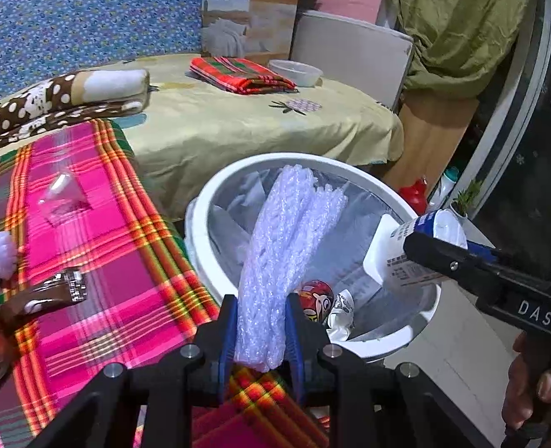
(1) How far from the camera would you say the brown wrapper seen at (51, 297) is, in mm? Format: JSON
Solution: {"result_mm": 113}
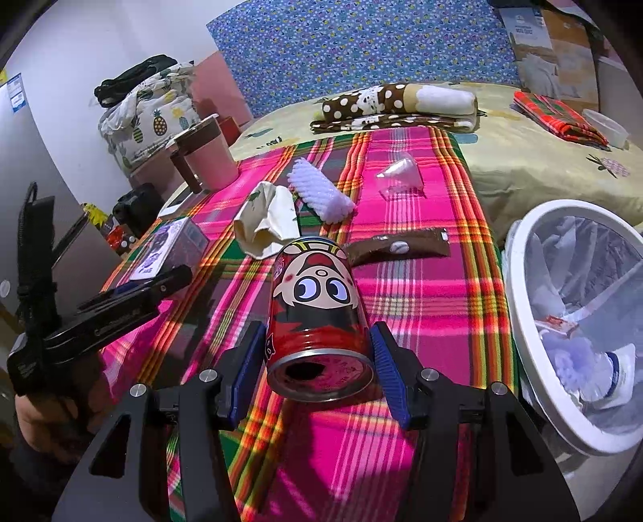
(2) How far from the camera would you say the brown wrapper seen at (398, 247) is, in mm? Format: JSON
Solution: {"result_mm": 171}
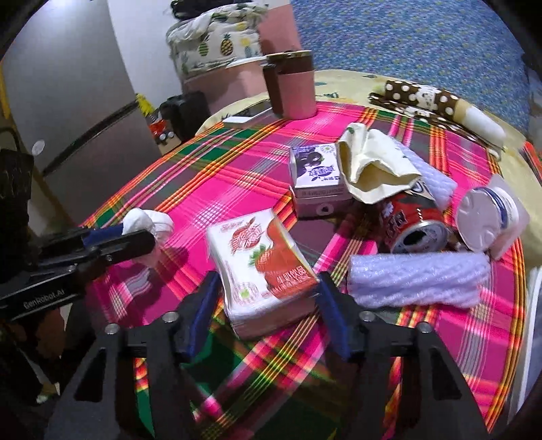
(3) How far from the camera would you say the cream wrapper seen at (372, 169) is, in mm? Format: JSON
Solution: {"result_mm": 131}
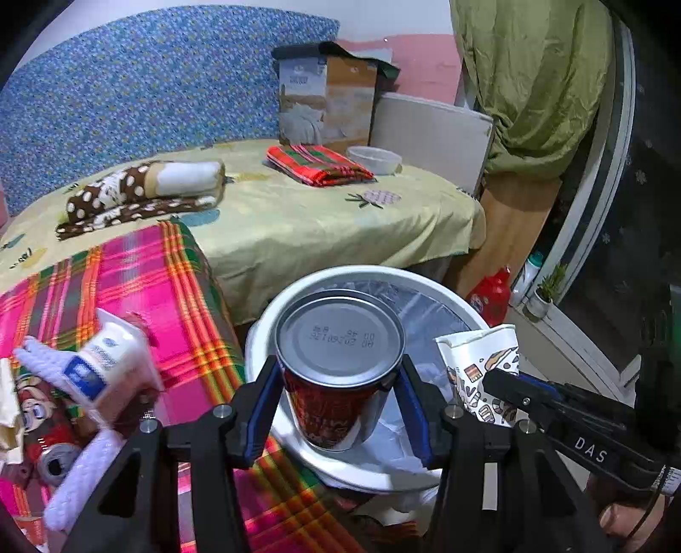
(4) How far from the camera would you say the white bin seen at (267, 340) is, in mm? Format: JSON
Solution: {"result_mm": 209}
